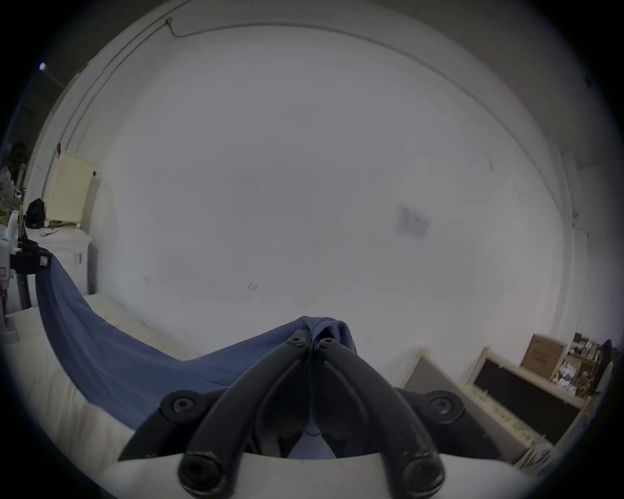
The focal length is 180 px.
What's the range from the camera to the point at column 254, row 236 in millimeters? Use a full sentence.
The distance from the camera to the point at column 254, row 236 is 787 mm.
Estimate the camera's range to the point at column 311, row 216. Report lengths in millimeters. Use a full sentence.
From the viewpoint of this photo, the point at column 311, row 216 is 808 mm away.
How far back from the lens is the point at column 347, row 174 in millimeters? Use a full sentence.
In this image, the depth of the point at column 347, row 174 is roughly 820 mm.
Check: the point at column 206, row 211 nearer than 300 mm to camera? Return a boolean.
False
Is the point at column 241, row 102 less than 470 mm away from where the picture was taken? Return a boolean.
False
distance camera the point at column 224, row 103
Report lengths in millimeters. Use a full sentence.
Seen from the camera, the point at column 224, row 103 lies at a depth of 756 mm.
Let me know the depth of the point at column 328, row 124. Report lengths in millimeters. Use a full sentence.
The depth of the point at column 328, row 124 is 811 mm.
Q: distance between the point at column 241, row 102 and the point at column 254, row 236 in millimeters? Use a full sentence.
The distance separating the point at column 241, row 102 and the point at column 254, row 236 is roughly 773 mm.
